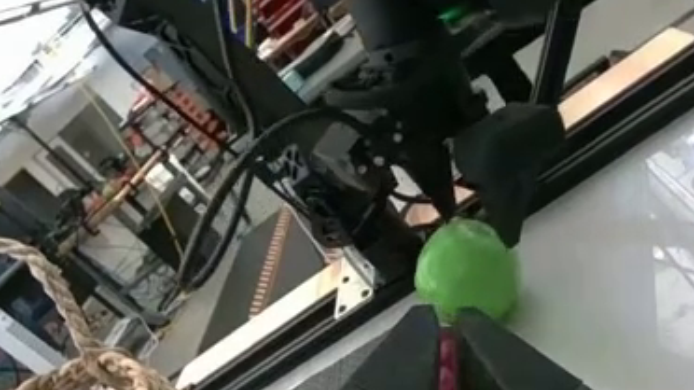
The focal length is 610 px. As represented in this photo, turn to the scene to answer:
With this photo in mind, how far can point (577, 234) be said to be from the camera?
46.6 cm

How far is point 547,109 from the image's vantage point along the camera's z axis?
33.7 cm

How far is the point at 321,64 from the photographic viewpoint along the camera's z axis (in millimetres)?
1051

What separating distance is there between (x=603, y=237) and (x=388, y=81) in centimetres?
20.5

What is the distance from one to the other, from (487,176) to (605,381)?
0.466 feet

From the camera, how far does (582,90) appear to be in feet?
2.102

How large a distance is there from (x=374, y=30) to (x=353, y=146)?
7.1 centimetres

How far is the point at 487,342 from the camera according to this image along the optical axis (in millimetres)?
86

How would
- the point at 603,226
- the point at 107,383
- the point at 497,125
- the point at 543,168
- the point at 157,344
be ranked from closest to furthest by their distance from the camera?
the point at 497,125, the point at 107,383, the point at 603,226, the point at 543,168, the point at 157,344

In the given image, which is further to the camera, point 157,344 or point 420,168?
point 157,344

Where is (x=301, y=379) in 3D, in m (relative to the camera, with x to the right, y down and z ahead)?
(-0.044, 0.182, 0.592)

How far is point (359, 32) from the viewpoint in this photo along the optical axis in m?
0.382

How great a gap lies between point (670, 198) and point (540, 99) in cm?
13.6

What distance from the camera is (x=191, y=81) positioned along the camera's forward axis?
1.755 feet

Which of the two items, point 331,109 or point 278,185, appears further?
point 278,185

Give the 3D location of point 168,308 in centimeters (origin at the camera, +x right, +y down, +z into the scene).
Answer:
(-117.5, 76.1, 407.9)

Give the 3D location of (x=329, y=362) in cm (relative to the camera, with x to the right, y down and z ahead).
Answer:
(-1.6, 16.2, 57.7)

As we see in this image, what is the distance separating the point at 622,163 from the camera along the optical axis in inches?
19.47

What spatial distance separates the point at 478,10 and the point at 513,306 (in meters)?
0.229

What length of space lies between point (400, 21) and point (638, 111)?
267mm

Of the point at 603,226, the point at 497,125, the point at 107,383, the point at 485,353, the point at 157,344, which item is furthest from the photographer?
the point at 157,344

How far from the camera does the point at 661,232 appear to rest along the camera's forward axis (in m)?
0.403

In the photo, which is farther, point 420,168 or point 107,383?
point 420,168
